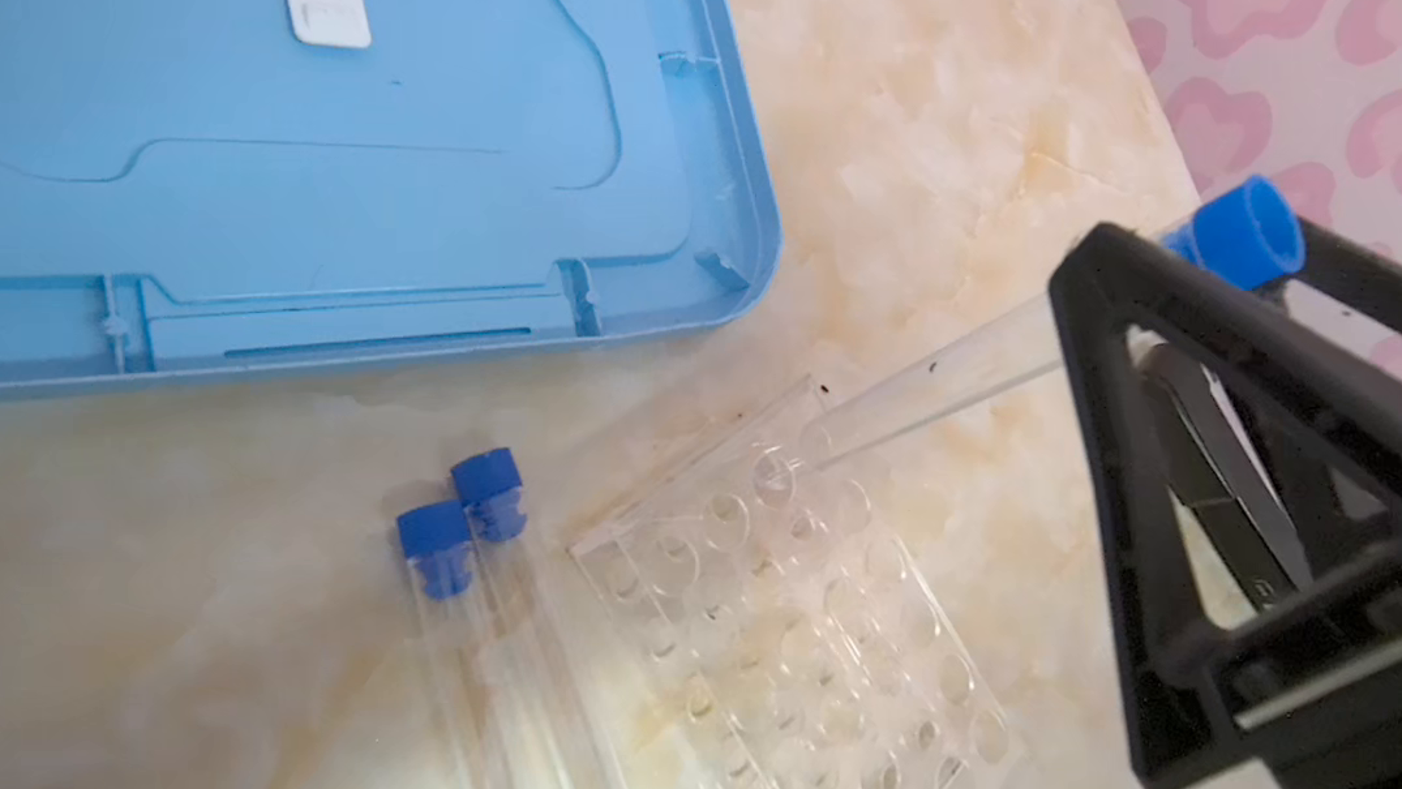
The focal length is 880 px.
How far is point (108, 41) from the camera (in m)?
0.203
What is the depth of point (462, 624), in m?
0.217
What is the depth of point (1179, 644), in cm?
13.0
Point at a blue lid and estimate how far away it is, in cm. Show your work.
Position in the image: (1235, 239)
Opposite edges: (1211, 201), (1264, 284)
Size in the image = √((1264 − 1211)² + (284 − 201)²) = 98 px
Real size ≈ 1.6 cm
Depth = focal length × real size ÷ size in the image = 880 × 1.6 ÷ 98 = 14.4 cm
